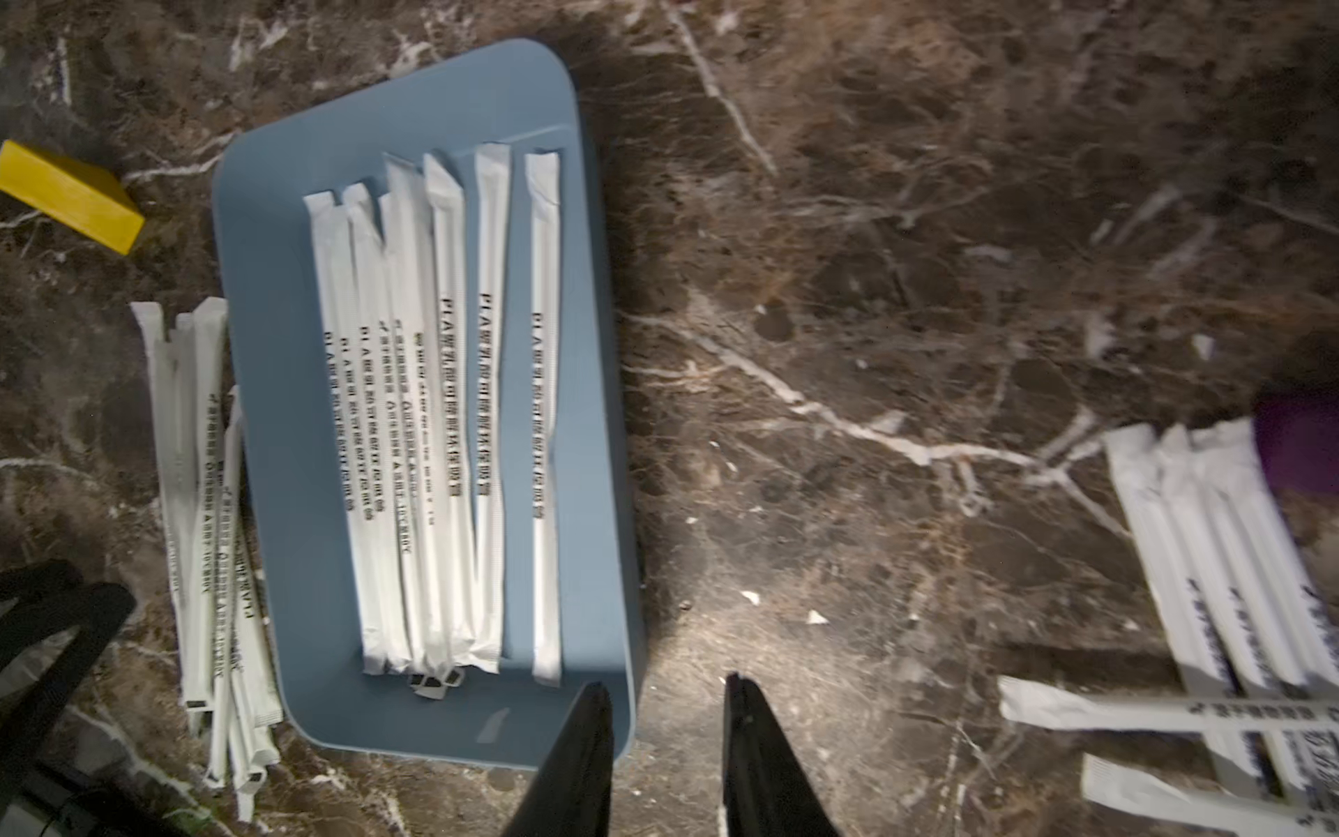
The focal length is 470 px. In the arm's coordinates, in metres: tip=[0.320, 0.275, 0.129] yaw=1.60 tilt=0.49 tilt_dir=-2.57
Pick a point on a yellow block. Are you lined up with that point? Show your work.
Yellow block: at (104, 219)
Spot straight below the gripper: (737, 540)
Offset right in the image ≈ -0.382 m
Offset up in the image ≈ 0.158 m
Image right, in the arm's axes = (cos(yaw), sin(yaw)) = (cos(1.60), sin(1.60)) = (-0.029, 1.000)
Image up, in the arm's axes = (-sin(yaw), cos(yaw)) = (-1.000, -0.029)
Move = offset right × image right + offset up × image up = -0.382 × (-0.029, 1.000) + 0.158 × (-1.000, -0.029) = (-0.147, -0.387) m
Target = tip + move = (0.320, 0.275) + (-0.147, -0.387) = (0.173, -0.112) m
Distance to move = √((-0.147)² + (-0.387)²) = 0.414 m
Lined up (within 0.02 m)? 0.414 ≥ 0.02, so no
